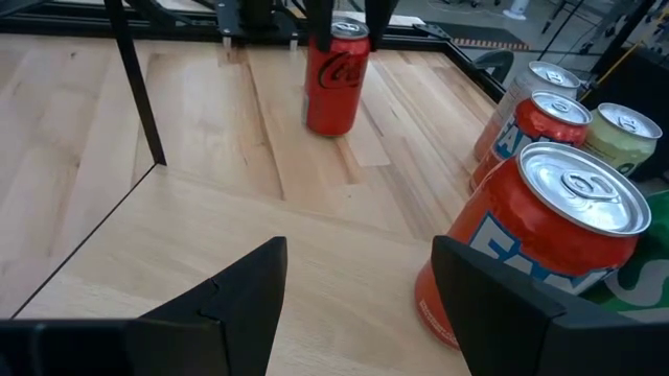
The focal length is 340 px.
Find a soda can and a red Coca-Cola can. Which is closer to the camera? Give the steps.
Soda can: at (623, 134), depth ≈ 29.6 cm
Red Coca-Cola can: at (336, 67), depth ≈ 35.3 cm
Comparison: 29.6 < 35.3
Closer: soda can
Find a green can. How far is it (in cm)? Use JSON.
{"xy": [632, 291], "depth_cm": 16.2}
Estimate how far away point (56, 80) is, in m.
0.402
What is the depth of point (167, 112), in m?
0.396
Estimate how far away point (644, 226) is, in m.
0.131
